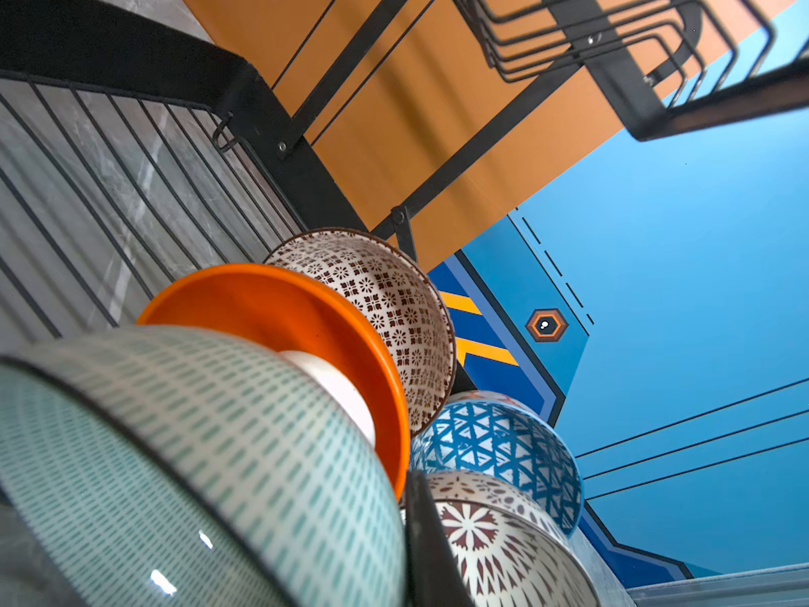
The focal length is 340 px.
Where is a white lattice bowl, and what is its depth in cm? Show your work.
Position in the image: (345, 258)
Endpoints: (313, 231), (449, 391)
Span in the image = sqrt((449 - 313)**2 + (391 - 231)**2) = 210 px
Real span ~ 10.0 cm
Distance = focal length * real span / span in the image = 340 * 10.0 / 210 = 16.2 cm
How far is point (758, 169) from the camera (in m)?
0.305
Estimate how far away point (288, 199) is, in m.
0.281
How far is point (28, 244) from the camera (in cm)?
15.3
